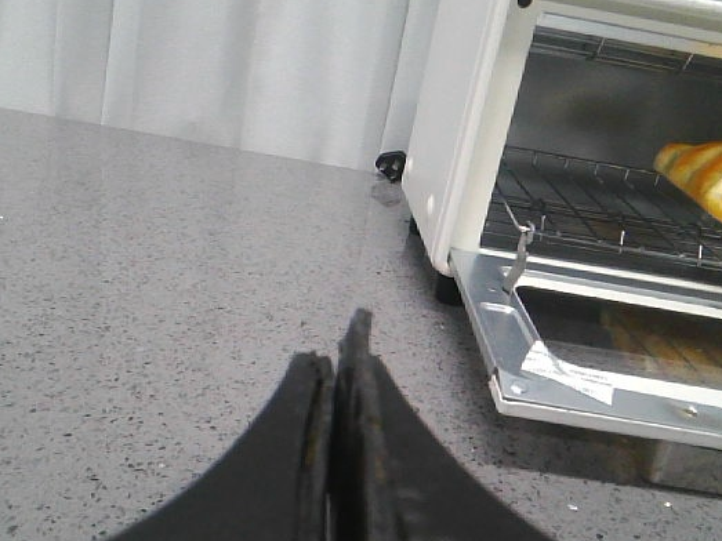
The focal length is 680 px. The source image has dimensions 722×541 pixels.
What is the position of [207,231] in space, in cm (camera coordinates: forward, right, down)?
(49.4, -11.3, -2.9)

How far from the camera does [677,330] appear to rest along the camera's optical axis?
1.502ft

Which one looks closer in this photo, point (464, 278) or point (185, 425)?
point (185, 425)

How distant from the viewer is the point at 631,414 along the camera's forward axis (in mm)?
280

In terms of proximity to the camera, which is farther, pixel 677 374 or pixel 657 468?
pixel 677 374

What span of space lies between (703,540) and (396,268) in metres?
0.267

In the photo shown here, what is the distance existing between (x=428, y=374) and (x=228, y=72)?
0.501 meters

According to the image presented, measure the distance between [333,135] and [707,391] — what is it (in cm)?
53.1

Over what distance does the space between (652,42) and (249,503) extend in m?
0.374

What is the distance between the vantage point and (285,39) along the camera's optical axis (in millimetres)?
723

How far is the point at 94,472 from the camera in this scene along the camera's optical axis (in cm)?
24.0

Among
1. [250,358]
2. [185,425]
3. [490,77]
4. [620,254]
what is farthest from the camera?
[620,254]

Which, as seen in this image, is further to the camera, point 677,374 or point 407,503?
point 677,374

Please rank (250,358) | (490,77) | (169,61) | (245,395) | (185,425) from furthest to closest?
(169,61)
(490,77)
(250,358)
(245,395)
(185,425)

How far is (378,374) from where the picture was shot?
0.349 feet

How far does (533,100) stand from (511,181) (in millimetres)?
71

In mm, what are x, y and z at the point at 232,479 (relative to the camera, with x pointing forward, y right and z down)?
(76, -14, 23)

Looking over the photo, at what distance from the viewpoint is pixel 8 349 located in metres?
0.302

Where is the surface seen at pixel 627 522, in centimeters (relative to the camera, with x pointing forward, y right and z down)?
(27.0, 10.3, 9.7)

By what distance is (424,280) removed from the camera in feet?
1.560

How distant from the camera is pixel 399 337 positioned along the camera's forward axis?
1.260 feet

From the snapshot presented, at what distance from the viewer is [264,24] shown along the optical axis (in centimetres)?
71.6

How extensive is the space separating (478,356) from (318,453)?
0.980 feet
